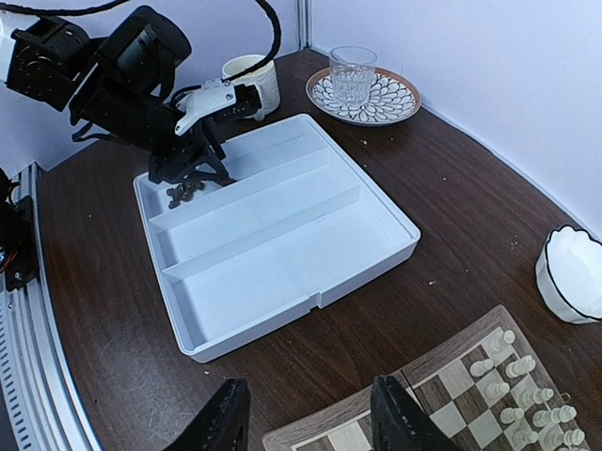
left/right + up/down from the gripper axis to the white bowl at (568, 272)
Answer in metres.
0.363 to the right, 0.111 down
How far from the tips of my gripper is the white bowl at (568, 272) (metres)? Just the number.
0.438
